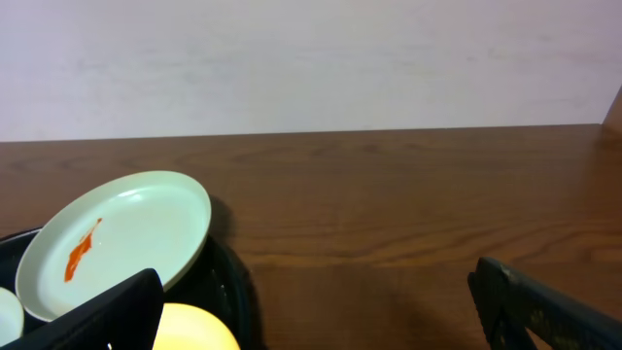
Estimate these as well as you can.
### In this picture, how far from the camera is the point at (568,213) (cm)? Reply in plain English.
38.2 centimeters from the camera.

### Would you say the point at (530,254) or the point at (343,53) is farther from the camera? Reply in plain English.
The point at (343,53) is the more distant one.

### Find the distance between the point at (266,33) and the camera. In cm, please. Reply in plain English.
Roughly 53.7 centimeters.

